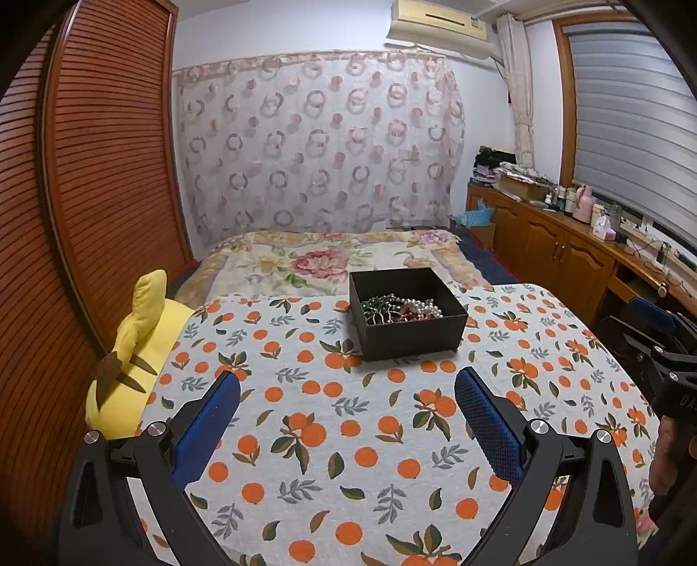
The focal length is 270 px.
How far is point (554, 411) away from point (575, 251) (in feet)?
4.464

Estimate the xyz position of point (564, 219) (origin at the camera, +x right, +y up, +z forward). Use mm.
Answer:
(1321, 470, 1191)

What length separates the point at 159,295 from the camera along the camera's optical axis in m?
0.476

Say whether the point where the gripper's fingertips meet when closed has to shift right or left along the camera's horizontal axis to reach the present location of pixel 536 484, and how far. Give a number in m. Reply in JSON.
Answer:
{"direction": "right", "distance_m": 0.045}

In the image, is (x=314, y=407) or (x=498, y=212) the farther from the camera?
(x=498, y=212)

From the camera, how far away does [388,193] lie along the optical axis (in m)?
2.061

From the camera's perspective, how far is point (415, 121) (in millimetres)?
1739

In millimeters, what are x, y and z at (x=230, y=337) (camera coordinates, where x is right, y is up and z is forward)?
(-167, -58, 353)

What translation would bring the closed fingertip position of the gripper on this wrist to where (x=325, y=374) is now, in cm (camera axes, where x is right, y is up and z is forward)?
(-2.6, -5.5, 17.0)

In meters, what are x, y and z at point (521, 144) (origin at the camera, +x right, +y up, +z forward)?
(1.385, 1.218, 1.554)

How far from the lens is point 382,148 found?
1.858 meters

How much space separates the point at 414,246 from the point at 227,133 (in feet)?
5.366

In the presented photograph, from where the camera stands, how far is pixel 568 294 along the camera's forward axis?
1.142 m

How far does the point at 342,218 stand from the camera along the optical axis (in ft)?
7.003

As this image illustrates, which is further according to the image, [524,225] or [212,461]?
[524,225]

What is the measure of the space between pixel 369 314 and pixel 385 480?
226 millimetres

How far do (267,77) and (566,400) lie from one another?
7.612ft

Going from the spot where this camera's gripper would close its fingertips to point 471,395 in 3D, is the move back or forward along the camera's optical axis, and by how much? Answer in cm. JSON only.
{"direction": "back", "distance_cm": 3.8}

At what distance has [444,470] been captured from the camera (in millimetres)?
193

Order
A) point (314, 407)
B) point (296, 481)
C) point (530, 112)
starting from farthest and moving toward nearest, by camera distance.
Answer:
point (530, 112) > point (314, 407) > point (296, 481)

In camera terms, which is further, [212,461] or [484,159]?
[484,159]

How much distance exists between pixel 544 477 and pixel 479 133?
8.330ft

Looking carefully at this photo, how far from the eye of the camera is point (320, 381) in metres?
0.291

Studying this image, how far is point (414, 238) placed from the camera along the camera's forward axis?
142.7cm

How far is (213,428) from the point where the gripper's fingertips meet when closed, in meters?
0.071

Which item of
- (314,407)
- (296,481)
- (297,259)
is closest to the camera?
(296,481)

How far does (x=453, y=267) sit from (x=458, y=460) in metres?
1.038
